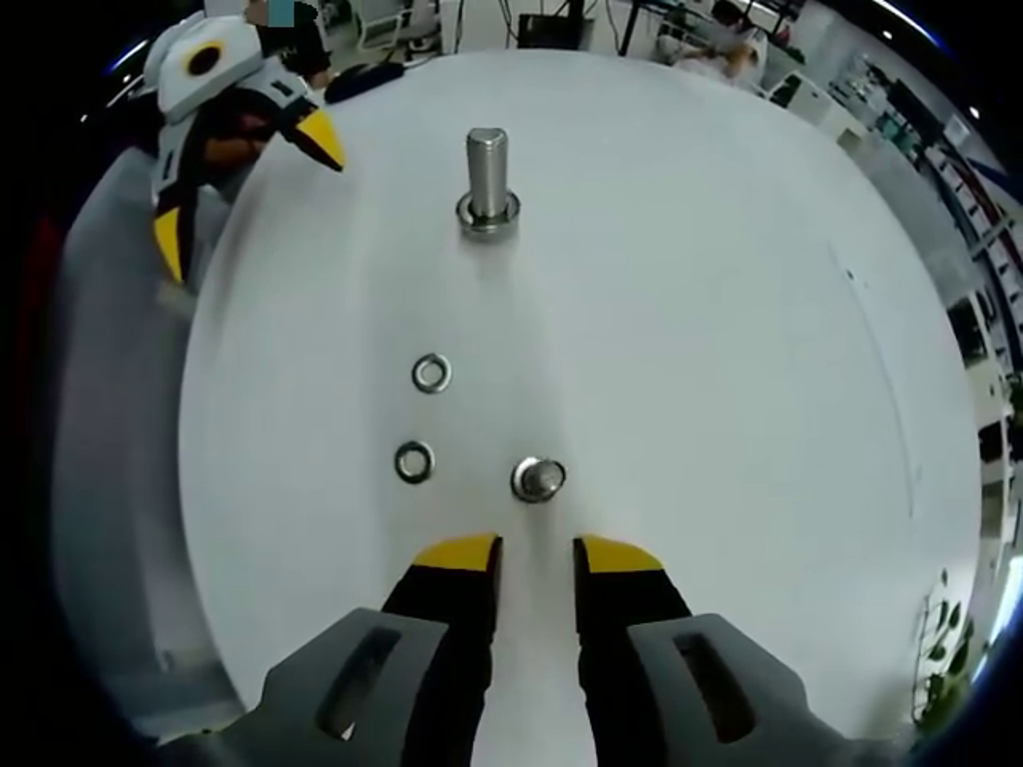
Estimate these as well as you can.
Prompt: depth from camera for the small bolt @ (539, 478)
Response: Approximately 14.6 centimeters.

Prompt: In this image, is the small bolt @ (539, 478) narrower than 4.3 centimeters? True or false?
Response: True.

Prompt: Give me the depth of the large bolt @ (488, 173).
Response: Approximately 13.9 centimeters.

